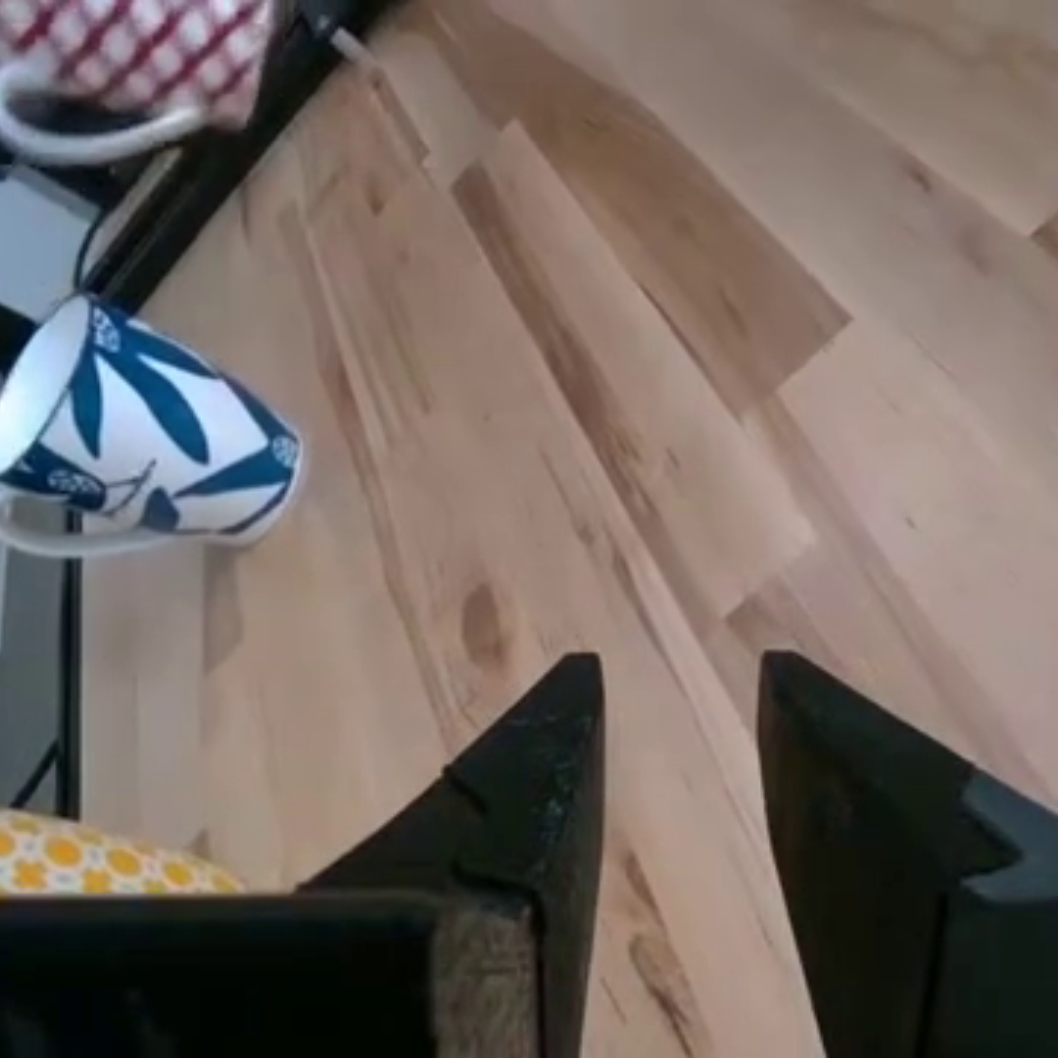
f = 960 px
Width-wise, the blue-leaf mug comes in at 11.8 cm.
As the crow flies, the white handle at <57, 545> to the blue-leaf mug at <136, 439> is 8.3 cm.
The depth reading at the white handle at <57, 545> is 41.6 cm.
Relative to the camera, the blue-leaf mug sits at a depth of 37.2 cm.
